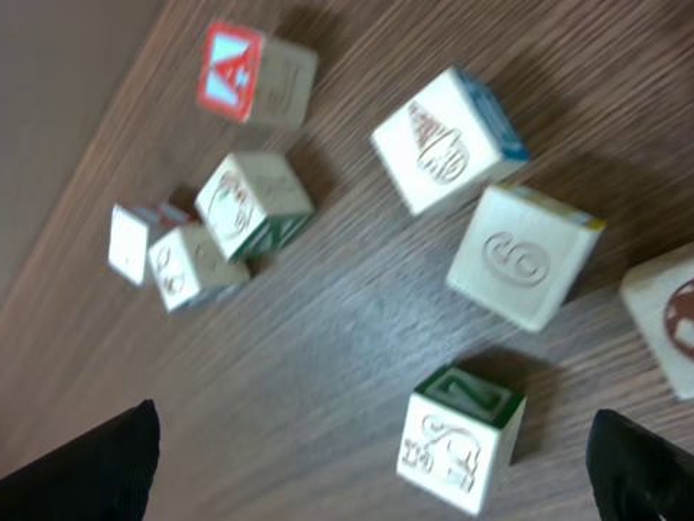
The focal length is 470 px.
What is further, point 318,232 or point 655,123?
point 318,232

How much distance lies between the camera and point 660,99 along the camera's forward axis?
0.400 feet

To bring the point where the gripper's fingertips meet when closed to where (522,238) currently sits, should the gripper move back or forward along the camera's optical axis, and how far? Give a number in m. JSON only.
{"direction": "forward", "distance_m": 0.025}

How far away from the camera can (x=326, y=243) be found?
198mm

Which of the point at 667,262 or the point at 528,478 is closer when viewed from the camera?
the point at 667,262

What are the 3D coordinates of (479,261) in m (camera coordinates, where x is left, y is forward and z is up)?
(-0.037, 0.127, 0.000)

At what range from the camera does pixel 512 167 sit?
13.6 centimetres

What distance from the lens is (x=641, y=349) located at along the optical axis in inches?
5.24

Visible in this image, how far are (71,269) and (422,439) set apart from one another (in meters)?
0.293

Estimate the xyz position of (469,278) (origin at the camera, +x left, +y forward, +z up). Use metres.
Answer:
(-0.034, 0.130, -0.005)

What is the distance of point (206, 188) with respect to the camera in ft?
0.625

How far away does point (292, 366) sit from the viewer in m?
0.220

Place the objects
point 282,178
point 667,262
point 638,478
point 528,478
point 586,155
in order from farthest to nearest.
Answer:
point 282,178 → point 528,478 → point 586,155 → point 667,262 → point 638,478

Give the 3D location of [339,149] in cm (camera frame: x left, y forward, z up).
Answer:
(0.3, 18.7, 4.4)

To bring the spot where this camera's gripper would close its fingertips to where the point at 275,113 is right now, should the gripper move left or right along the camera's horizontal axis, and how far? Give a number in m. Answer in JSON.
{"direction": "left", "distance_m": 0.032}

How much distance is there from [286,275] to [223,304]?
0.050 m

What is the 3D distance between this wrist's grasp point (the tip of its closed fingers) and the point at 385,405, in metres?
0.101

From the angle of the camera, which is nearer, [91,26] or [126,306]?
[91,26]

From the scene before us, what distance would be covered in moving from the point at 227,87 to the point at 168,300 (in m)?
0.101

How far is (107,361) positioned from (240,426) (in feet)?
0.436

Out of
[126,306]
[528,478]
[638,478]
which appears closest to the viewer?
[638,478]

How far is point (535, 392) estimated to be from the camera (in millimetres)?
154

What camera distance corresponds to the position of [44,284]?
0.368 m

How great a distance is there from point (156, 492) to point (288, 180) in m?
0.241

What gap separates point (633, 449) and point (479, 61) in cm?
12.1

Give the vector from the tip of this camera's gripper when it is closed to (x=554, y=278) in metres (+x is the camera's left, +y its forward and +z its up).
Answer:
(-0.049, 0.024, 0.030)

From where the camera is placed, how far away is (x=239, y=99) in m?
0.171
